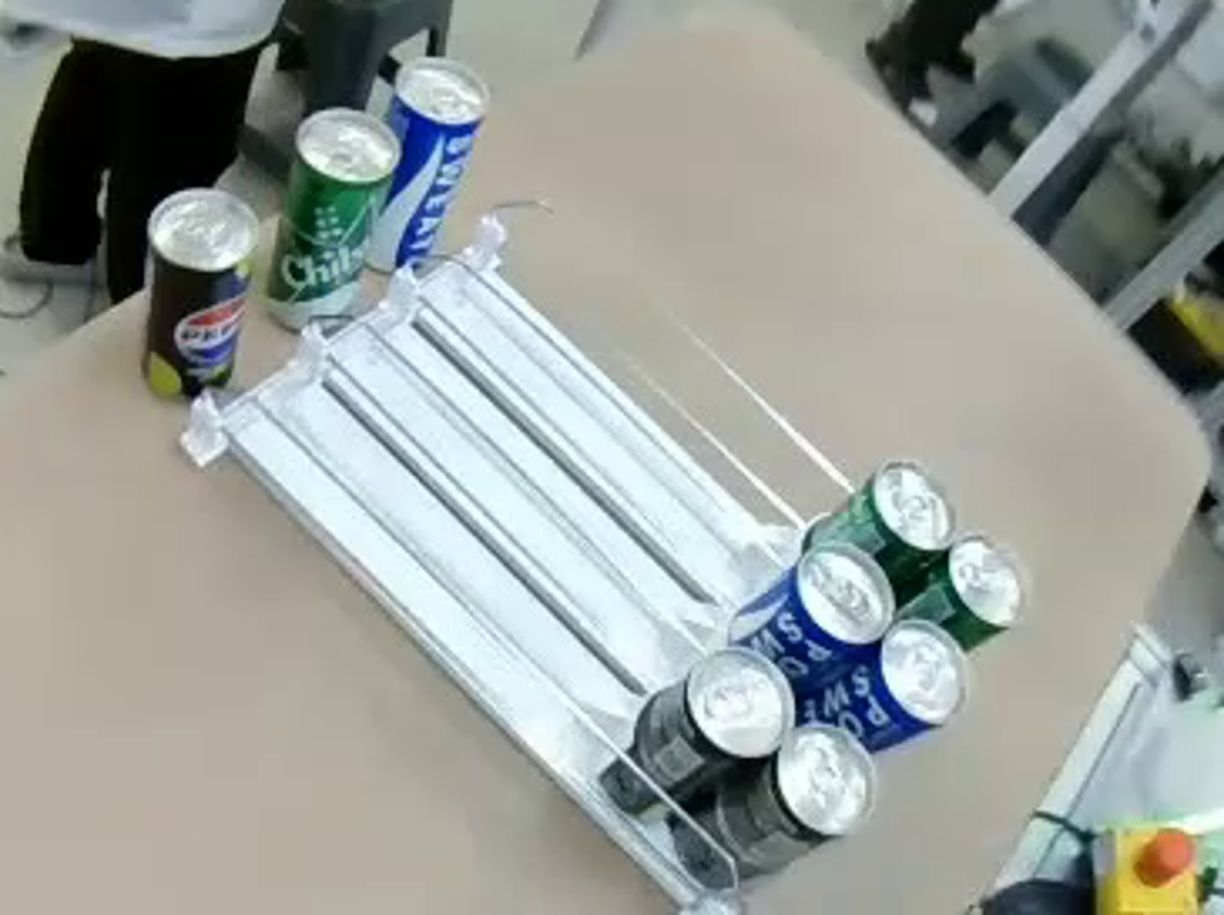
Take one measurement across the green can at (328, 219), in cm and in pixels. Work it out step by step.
Real span ≈ 4.8 cm
Edge pixels: (284, 211), (373, 228)
Apparent span = sqrt((373 - 284)^2 + (228 - 211)^2) = 91 px
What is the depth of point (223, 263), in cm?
55.0
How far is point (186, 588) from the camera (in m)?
0.599
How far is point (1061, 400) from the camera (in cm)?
89.1
